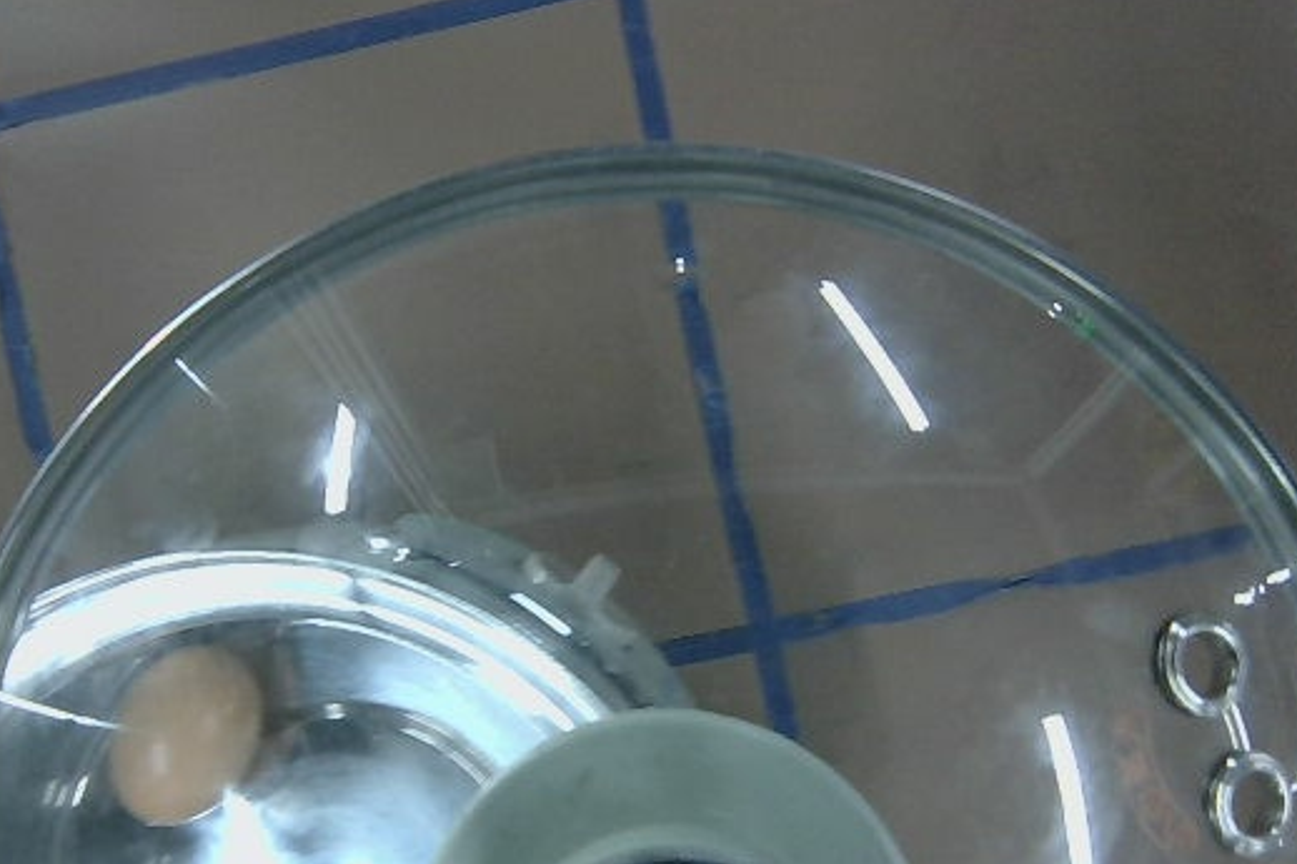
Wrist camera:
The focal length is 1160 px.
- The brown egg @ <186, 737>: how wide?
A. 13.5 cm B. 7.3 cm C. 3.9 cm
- C
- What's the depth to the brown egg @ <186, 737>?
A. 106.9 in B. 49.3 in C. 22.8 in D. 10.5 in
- D
